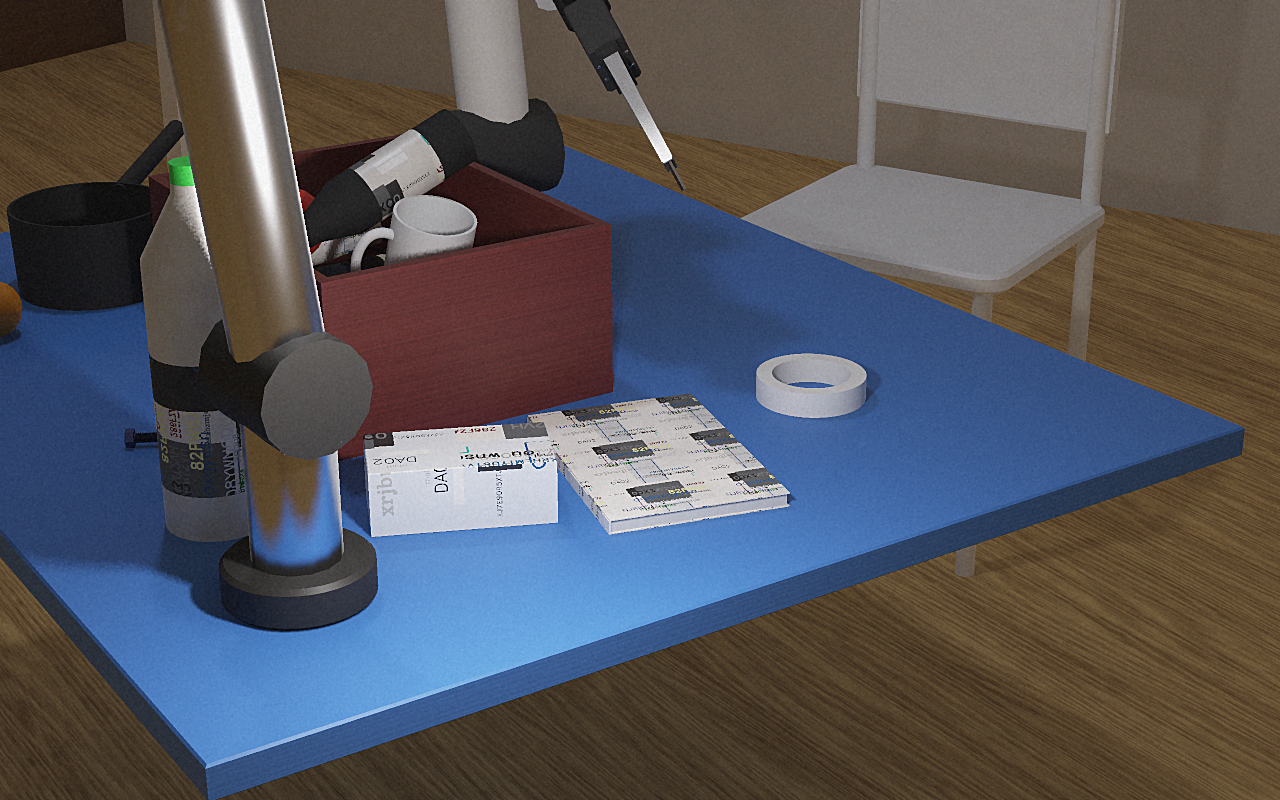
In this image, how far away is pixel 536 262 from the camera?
1882 millimetres

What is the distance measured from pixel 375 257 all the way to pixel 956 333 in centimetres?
61.4

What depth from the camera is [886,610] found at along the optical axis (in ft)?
9.364

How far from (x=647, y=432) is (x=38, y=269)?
0.750m

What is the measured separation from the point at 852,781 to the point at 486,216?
33.40 inches

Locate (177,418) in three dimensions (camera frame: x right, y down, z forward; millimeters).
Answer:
(-372, 15, 1641)

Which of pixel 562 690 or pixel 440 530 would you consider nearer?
pixel 440 530

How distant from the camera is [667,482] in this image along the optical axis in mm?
1756

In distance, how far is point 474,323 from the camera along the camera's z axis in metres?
1.865

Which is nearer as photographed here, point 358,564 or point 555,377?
point 358,564

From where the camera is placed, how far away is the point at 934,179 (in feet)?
10.499

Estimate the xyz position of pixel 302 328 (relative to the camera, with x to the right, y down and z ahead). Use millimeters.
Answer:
(-245, -52, 1479)

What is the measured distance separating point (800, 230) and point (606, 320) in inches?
41.61

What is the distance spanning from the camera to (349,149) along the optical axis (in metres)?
2.175

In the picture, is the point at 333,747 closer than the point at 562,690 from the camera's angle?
Yes

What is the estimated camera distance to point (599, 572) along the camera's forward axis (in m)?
1.629

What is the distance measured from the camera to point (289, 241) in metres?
1.450

